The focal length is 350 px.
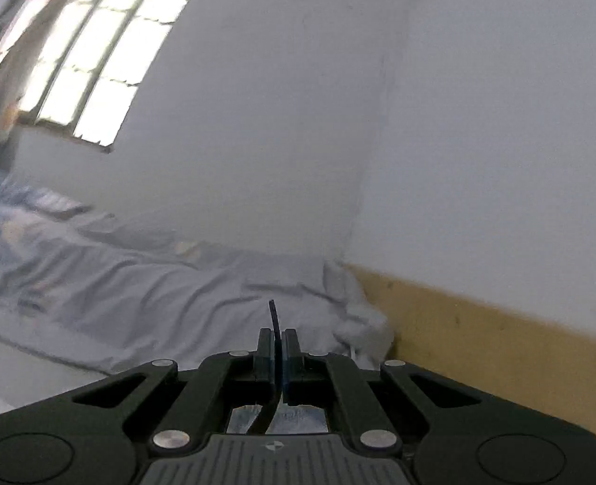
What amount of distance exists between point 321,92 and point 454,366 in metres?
1.311

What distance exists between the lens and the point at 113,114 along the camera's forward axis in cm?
137.4

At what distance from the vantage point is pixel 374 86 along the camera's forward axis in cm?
166.6

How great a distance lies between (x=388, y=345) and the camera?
0.964 m

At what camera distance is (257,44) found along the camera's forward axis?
1.466 meters

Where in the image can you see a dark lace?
(274,316)

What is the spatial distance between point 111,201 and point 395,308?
3.849ft

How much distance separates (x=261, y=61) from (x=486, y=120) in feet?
3.311

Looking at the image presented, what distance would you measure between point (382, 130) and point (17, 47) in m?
1.809

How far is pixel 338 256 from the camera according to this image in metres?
1.646

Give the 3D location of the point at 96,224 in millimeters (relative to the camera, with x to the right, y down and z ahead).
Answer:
(-686, -68, 1066)

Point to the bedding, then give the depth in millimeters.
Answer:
(132, 292), 858 millimeters

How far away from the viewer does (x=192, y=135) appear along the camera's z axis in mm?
1403

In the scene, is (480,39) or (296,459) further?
(480,39)

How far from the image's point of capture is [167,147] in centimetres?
137.0

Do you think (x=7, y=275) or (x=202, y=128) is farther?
(x=202, y=128)

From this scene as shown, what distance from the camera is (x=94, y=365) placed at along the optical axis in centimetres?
59.1

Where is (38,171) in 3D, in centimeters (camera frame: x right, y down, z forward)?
(-108.0, -31.1, 116.6)

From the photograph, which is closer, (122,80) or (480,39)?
(480,39)
